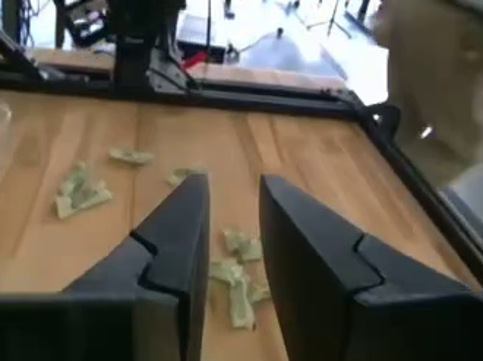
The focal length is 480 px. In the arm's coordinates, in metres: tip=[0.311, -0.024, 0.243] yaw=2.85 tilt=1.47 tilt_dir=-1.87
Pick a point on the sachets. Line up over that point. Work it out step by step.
Sachets: pixel (78, 193)
Going straight down, the gripper lands: below the image
Offset right in the image ~ -0.115 m
Offset up in the image ~ 0.326 m
Image right, in the arm's axes = (cos(yaw), sin(yaw)) = (cos(2.85), sin(2.85)) = (-0.958, 0.287)
Image up, in the arm's axes = (-sin(yaw), cos(yaw)) = (-0.287, -0.958)
Move = offset right * image right + offset up * image up = -0.115 * (-0.958, 0.287) + 0.326 * (-0.287, -0.958) = (0.017, -0.345) m
Target = tip + move = (0.311, -0.024) + (0.017, -0.345) = (0.328, -0.369) m
Length of the move = sqrt(0.017**2 + (-0.345)**2) = 0.345 m
Lined up already (within 0.02 m)? 0.345 >= 0.02, so no
